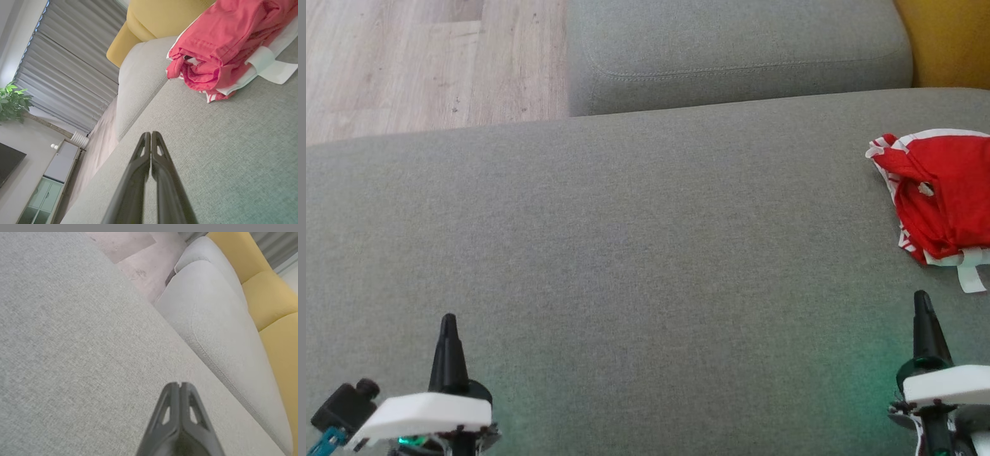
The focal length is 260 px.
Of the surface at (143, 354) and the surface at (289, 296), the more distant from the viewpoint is the surface at (289, 296).
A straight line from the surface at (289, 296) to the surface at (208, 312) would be 124.3 centimeters long.
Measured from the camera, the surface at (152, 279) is 160.9 centimeters away.
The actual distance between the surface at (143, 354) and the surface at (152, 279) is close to 138.8 centimeters.
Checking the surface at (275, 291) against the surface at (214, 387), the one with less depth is the surface at (214, 387).
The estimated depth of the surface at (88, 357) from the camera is 21.6 centimeters.
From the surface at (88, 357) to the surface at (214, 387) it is 23.6 centimeters.
